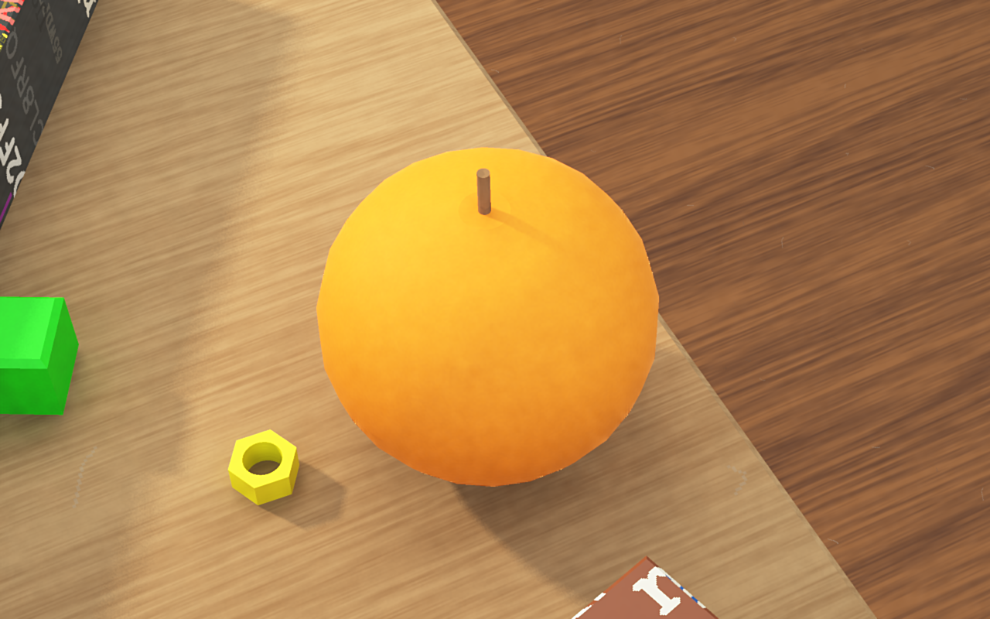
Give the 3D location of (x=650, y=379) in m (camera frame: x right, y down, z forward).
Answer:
(0.034, 0.015, 0.397)

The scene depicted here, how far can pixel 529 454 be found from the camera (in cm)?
34.8

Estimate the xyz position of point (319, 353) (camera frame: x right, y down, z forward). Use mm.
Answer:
(-39, 10, 403)

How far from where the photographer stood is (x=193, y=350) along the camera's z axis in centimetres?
40.4

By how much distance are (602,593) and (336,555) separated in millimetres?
100

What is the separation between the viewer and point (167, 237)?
1.397ft

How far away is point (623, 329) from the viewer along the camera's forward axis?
0.346m

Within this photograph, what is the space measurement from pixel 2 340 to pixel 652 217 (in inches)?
38.68

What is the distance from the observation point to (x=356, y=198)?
43.2 centimetres

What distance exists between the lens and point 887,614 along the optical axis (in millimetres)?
1124

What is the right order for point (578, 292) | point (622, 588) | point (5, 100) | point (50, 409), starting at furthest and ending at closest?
1. point (5, 100)
2. point (50, 409)
3. point (578, 292)
4. point (622, 588)

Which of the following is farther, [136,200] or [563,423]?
[136,200]

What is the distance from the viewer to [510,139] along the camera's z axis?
0.444m

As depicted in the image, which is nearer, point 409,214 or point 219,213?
point 409,214

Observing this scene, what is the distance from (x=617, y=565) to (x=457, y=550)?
33 mm

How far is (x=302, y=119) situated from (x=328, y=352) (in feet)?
0.360

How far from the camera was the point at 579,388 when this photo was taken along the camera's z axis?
34.1cm
